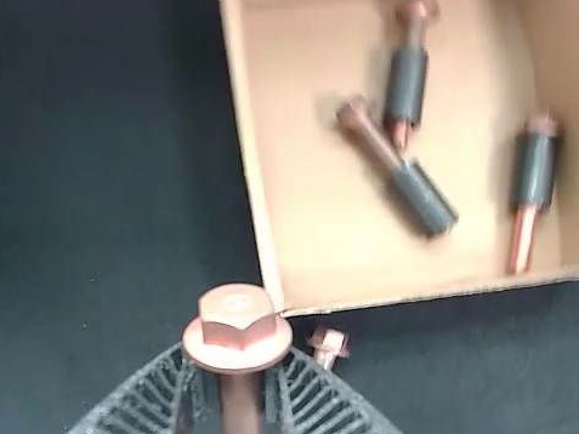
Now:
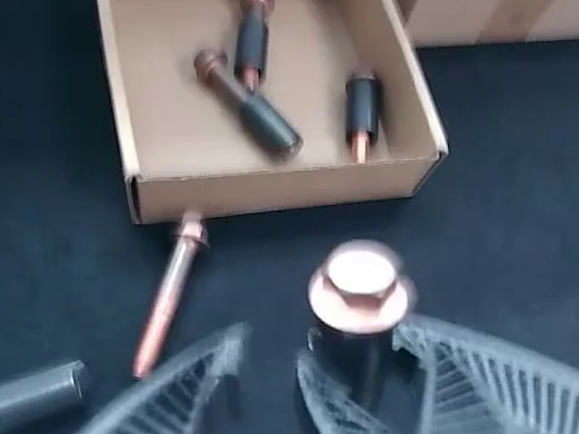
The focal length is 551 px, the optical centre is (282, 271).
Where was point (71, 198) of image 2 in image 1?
hidden
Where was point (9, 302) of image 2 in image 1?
out of view
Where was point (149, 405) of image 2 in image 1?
on the gripper
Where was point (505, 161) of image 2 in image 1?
out of view
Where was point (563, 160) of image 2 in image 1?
out of view
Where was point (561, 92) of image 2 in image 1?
out of view
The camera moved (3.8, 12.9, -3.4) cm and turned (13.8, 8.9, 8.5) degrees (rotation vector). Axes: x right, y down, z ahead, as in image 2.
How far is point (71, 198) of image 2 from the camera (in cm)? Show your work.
In image 1: hidden, so can't triangulate
Depth by eye ≈ 24.3 cm
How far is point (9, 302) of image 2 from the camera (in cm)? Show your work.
In image 1: out of view, so can't triangulate
Depth by eye ≈ 22.1 cm
